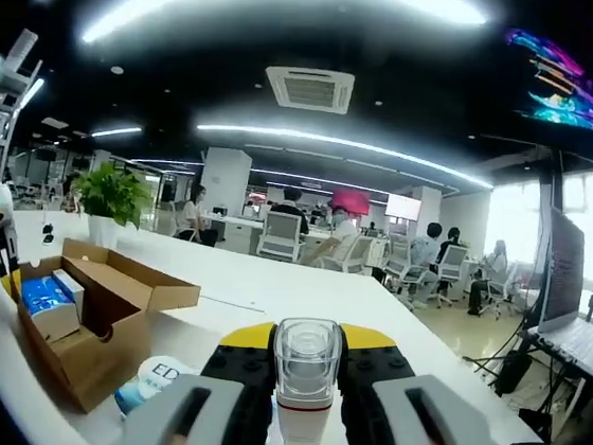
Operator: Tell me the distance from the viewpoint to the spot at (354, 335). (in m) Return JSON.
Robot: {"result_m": 0.09}
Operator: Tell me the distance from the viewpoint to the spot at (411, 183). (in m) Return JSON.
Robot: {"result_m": 4.53}
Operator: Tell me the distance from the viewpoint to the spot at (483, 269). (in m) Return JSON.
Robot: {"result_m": 2.70}
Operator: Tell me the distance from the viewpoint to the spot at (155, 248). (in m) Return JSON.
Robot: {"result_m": 0.87}
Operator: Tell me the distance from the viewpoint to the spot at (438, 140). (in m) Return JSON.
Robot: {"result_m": 2.78}
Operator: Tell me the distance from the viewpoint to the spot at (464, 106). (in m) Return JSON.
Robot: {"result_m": 1.83}
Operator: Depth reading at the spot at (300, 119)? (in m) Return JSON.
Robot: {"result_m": 3.19}
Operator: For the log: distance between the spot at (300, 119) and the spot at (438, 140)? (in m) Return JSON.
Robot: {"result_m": 2.20}
